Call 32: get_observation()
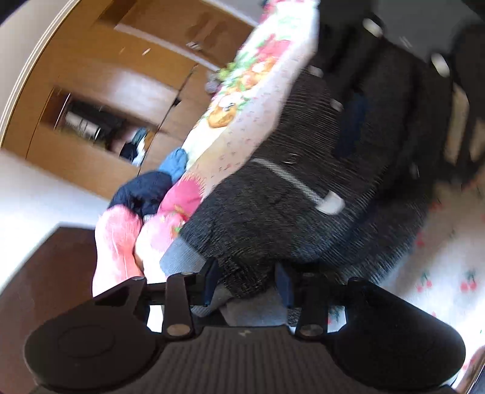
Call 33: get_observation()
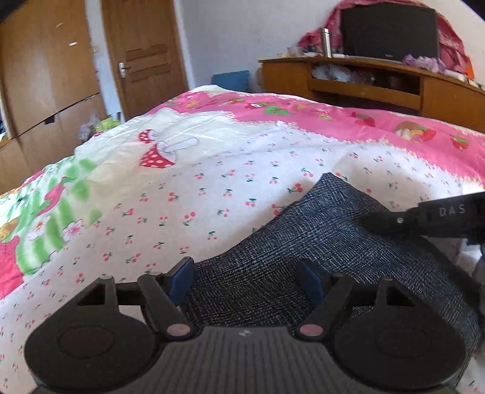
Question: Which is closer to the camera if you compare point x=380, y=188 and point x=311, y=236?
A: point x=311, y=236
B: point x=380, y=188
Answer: A

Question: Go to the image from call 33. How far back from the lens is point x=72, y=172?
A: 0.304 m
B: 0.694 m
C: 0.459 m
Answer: C

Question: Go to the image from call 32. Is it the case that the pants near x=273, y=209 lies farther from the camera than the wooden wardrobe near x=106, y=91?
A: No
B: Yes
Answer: A

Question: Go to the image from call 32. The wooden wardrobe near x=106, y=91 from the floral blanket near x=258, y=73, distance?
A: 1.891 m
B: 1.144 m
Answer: A

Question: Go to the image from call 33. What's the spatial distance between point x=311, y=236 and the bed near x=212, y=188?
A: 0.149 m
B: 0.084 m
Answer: A

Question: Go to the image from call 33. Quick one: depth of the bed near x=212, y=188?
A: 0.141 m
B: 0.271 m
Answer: B

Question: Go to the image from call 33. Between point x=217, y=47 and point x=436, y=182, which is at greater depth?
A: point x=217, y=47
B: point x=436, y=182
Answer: A

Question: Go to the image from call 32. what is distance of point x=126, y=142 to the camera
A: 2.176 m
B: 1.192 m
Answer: A

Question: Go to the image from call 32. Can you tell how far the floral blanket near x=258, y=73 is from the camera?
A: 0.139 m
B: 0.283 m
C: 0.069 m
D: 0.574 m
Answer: D

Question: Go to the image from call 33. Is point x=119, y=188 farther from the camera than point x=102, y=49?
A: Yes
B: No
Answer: B

